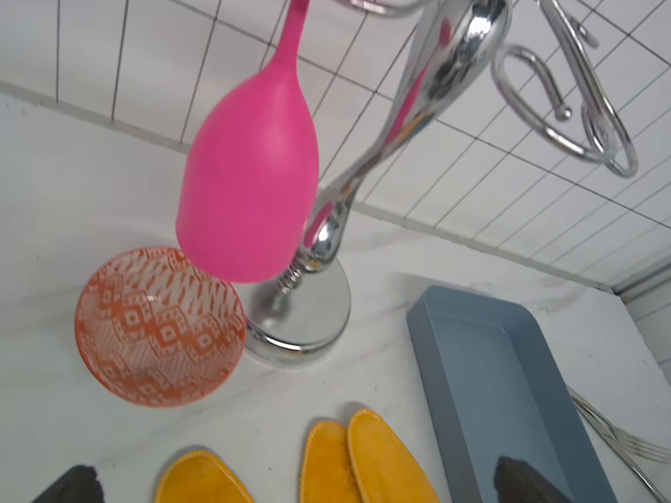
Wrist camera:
How far is the patterned bowl seen at (158, 324) from my fingertips in centimetres? Leave out the unit.
Answer: 24.7
